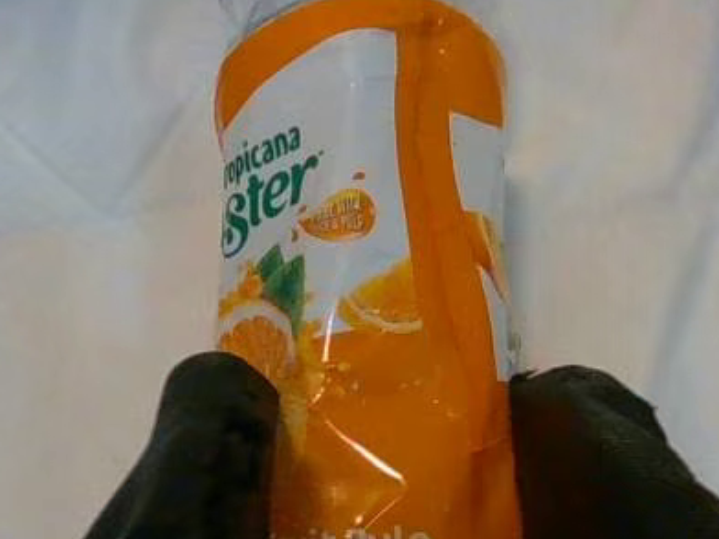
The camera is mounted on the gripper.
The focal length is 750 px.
The distance between the lens and the point at (178,296) is 16 centimeters.
From the camera's viewpoint, the closer of the point at (386,173) and the point at (13,360) is the point at (386,173).
The distance from the point at (353,323) to the point at (589,330) is 7 centimeters.
The depth of the point at (586,99) is 18 centimeters.
